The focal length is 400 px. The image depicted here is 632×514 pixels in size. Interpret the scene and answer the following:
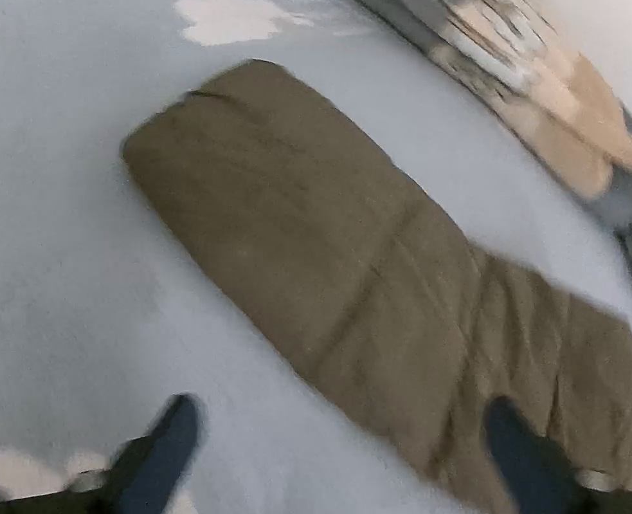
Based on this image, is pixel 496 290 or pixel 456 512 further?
pixel 496 290

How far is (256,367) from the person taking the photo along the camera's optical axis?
0.17 metres

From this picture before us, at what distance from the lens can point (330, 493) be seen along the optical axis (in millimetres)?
156

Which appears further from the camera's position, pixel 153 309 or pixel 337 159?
pixel 337 159

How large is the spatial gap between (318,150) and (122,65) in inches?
6.16

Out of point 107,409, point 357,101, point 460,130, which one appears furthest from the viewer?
point 460,130

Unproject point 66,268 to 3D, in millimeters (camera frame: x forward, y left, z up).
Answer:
(159, 117, -3)

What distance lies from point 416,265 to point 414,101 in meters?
0.21

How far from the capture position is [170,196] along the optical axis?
0.609ft

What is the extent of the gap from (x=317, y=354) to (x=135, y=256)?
0.10 meters

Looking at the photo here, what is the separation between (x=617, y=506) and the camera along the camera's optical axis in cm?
4.8

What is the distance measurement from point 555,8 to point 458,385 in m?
0.92

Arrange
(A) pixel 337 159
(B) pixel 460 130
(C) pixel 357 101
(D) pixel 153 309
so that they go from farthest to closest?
(B) pixel 460 130 → (C) pixel 357 101 → (A) pixel 337 159 → (D) pixel 153 309

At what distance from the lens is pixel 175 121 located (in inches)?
7.51

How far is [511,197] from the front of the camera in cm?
34.8

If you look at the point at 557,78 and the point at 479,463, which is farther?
the point at 557,78

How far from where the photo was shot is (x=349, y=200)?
0.22 meters

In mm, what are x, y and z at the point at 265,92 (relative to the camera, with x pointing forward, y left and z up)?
(221, 31, 98)

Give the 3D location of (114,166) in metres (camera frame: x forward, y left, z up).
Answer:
(0.194, 0.110, 0.051)

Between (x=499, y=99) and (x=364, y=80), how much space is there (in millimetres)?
205

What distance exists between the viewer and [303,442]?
0.539 feet

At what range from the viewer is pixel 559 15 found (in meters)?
0.65

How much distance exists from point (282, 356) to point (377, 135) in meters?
0.20
